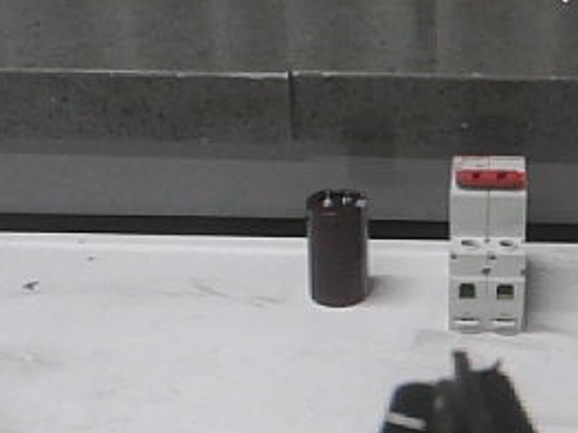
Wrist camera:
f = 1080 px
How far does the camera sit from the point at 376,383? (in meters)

It's about 0.474m away.

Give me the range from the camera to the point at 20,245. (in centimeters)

Looks like 61.7cm.

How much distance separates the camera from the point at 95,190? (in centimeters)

The camera is 62.2cm from the point at 95,190.

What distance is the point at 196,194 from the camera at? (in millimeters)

It's 613mm away.

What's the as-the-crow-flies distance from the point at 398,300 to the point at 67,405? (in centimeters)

Around 16.1cm, point to point.

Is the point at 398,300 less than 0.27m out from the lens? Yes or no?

No.

